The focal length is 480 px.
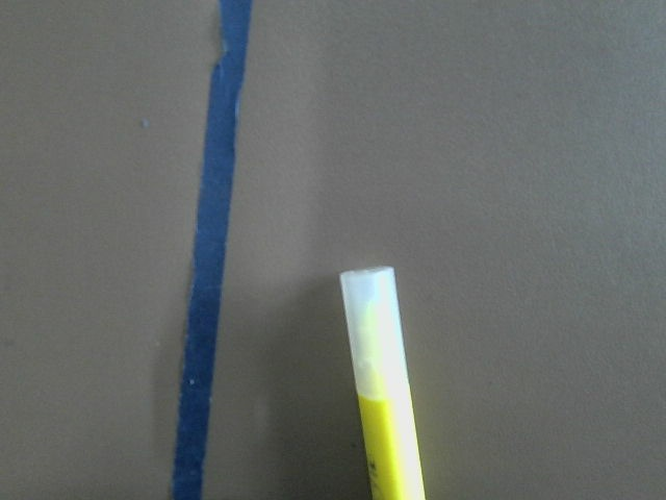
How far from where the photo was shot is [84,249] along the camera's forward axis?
0.150 m

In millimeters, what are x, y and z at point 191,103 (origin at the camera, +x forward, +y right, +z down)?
(146, -43, -44)

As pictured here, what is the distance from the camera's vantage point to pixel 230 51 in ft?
0.473

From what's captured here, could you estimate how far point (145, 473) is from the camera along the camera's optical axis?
0.505 ft

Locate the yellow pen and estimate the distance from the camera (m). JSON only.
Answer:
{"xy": [384, 417], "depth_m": 0.134}

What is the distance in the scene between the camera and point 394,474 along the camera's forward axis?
135mm

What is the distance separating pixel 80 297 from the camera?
151 mm

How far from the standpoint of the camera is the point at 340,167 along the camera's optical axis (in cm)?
14.5

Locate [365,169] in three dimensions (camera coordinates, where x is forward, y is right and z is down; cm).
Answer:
(14.5, 0.9, -2.4)

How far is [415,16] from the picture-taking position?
0.141m

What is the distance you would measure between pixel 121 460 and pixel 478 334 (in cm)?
12.0

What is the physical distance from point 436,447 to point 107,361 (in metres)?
0.106

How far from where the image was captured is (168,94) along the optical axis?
0.479 ft

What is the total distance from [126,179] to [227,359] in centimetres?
6.4

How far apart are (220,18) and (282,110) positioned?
3.3cm
